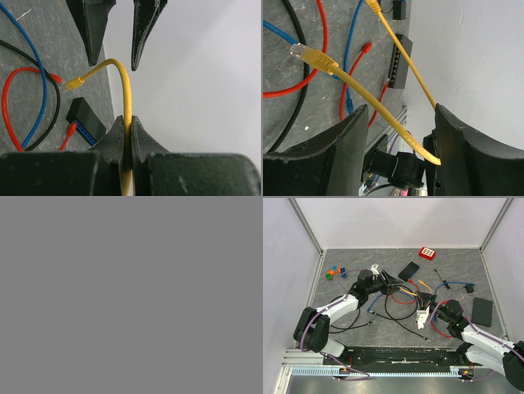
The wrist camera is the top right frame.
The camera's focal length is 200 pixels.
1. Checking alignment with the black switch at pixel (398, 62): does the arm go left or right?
Left.
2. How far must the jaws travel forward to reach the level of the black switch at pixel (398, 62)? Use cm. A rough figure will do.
34 centimeters.
